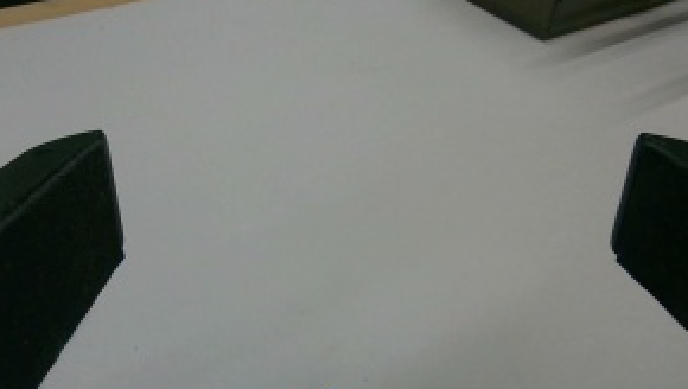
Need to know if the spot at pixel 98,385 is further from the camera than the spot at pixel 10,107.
no
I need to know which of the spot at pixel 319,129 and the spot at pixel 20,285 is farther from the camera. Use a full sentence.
Seen from the camera, of the spot at pixel 319,129 and the spot at pixel 20,285 the further one is the spot at pixel 319,129.
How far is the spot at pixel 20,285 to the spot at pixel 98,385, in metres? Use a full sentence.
Between the spot at pixel 20,285 and the spot at pixel 98,385, the distance is 0.156 metres.
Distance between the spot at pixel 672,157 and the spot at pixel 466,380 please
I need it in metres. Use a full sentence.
The 3D distance between the spot at pixel 672,157 and the spot at pixel 466,380 comes to 0.147 metres.
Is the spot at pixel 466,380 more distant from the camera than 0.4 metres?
no
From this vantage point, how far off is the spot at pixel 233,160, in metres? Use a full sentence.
The z-distance from the camera to the spot at pixel 233,160 is 0.297 metres.
